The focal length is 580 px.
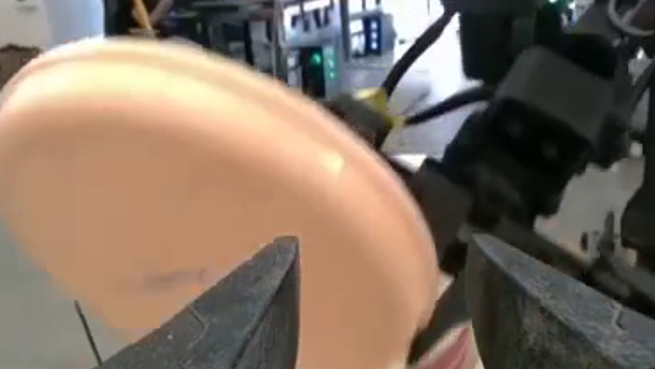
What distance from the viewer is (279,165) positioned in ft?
0.591

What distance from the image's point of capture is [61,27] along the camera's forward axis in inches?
216.07

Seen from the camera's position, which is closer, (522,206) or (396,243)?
(396,243)

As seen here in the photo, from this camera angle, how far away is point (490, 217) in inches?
10.25

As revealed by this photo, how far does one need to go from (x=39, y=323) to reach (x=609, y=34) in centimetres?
238.1

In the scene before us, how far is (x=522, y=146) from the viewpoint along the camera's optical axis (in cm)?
26.0

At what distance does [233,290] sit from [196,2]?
14.310 ft

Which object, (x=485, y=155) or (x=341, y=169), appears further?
(x=485, y=155)

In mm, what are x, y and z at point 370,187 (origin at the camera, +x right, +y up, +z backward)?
(14, -1, -186)

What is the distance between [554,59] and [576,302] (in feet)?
0.679

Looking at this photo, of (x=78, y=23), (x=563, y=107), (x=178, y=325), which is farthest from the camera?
(x=78, y=23)

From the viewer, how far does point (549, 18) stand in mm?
287

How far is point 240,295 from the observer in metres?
0.080

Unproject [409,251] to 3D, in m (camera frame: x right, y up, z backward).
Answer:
(0.028, -0.023, -0.197)

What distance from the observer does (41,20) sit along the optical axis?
5456 mm

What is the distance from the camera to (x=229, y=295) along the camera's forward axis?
0.262ft

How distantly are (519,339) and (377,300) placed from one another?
12.0 cm
